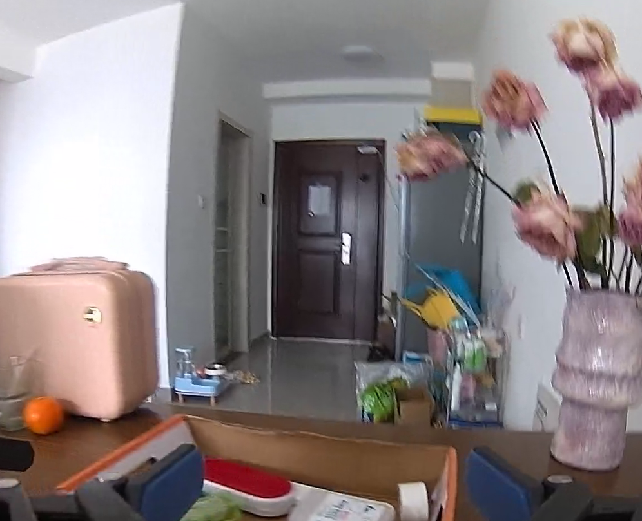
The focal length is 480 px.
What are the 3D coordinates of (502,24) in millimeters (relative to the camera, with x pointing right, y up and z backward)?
(946, 1315, -2245)

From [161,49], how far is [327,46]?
141.4cm

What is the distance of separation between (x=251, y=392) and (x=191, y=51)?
2.447m

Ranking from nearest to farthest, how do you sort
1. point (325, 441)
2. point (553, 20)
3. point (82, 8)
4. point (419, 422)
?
point (325, 441)
point (553, 20)
point (419, 422)
point (82, 8)

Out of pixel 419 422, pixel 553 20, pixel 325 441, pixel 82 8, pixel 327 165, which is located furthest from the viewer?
pixel 327 165

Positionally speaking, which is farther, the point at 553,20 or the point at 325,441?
the point at 553,20

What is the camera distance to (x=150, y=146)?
2900 mm

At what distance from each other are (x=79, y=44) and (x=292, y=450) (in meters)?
3.581

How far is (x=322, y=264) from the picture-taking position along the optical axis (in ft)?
16.268

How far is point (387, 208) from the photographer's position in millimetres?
4842

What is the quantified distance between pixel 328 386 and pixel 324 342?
1490 millimetres

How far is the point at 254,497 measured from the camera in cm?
43.3

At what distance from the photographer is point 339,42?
11.866ft

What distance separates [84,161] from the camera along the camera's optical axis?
297.8 cm

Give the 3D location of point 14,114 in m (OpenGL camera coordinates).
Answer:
(-2.384, 1.252, -3.102)

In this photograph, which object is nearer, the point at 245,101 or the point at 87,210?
the point at 87,210

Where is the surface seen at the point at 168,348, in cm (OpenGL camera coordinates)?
(-99.0, -54.4, -296.5)

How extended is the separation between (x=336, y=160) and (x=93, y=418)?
446.0 centimetres

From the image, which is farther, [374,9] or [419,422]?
[374,9]

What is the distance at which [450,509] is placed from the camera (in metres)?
0.337

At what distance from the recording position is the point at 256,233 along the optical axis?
4.674 m

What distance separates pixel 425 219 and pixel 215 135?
1741 mm

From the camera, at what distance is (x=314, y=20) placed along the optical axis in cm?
321.1
